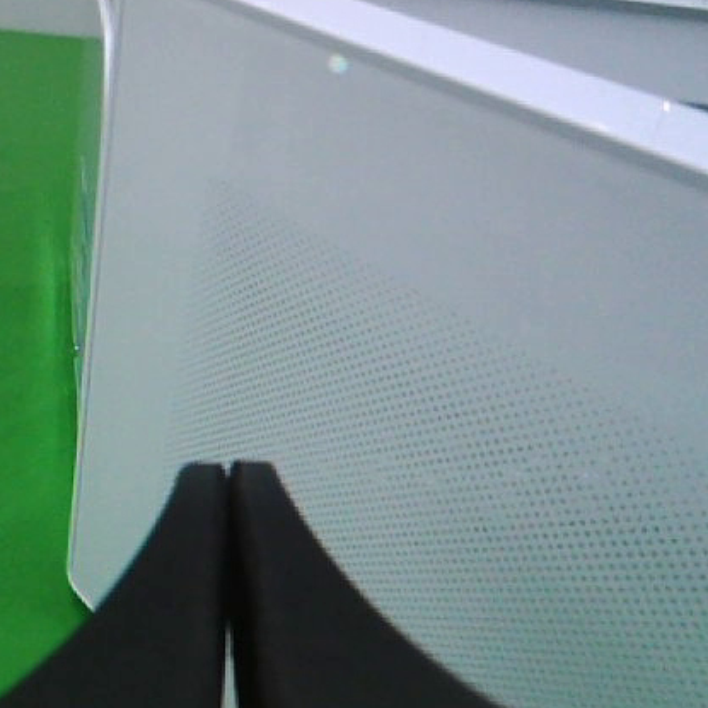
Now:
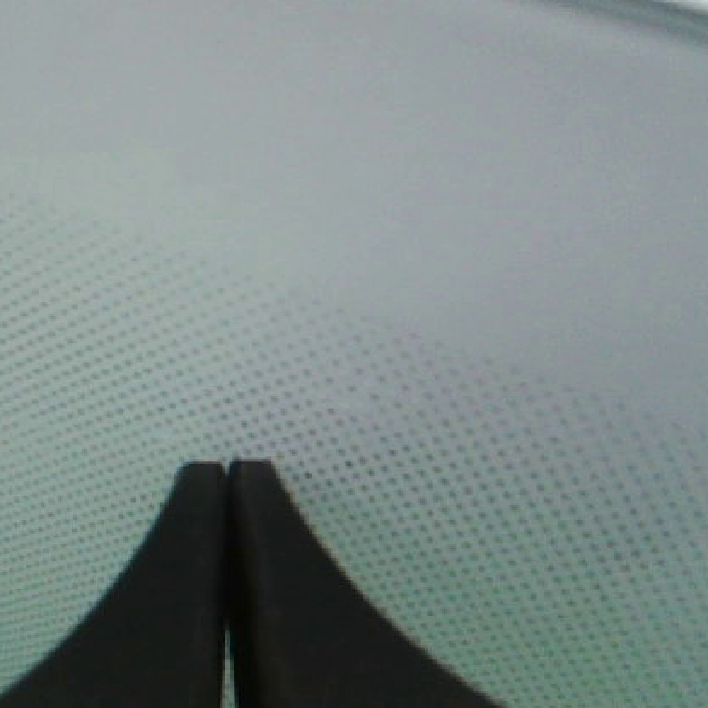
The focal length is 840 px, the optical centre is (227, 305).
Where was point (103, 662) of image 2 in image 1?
on the gripper
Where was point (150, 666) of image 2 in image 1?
on the gripper
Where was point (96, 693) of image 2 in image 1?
on the gripper
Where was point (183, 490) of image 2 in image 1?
on the gripper
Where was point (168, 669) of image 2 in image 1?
on the gripper
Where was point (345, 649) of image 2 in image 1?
on the gripper
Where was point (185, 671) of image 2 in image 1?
on the gripper
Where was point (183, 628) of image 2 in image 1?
on the gripper
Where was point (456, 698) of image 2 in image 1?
on the gripper
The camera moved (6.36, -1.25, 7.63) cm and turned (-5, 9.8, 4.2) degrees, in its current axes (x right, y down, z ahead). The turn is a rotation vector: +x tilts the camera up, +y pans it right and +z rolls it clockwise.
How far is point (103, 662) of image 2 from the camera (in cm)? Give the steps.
Match in image 1: it moves with the camera, so can't triangulate
Estimated depth ~ 7.1 cm
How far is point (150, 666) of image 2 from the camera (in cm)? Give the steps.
Match in image 1: it moves with the camera, so can't triangulate
Estimated depth ~ 7.0 cm
